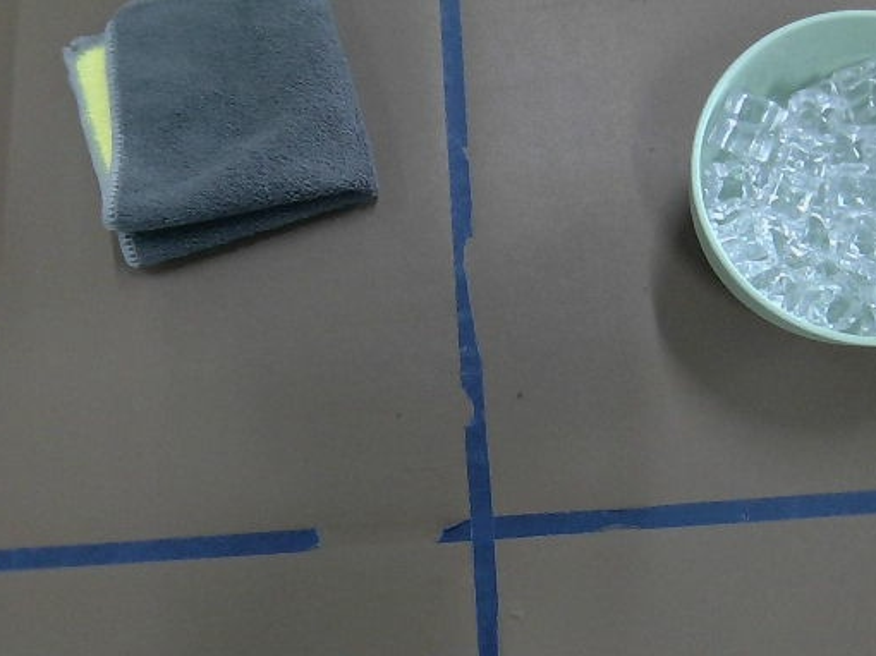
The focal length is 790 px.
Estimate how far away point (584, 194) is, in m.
0.367
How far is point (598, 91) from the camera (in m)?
0.375
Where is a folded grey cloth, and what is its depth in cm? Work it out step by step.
Position in the image: (227, 119)
Opposite edges: (90, 147), (349, 74)
Apparent size = √((349 − 90)² + (147 − 74)²) = 269 px
Real size ≈ 12.7 cm
Distance from the camera = focal length × real size ÷ apparent size = 790 × 12.7 ÷ 269 = 37.3 cm
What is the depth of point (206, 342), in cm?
36.6
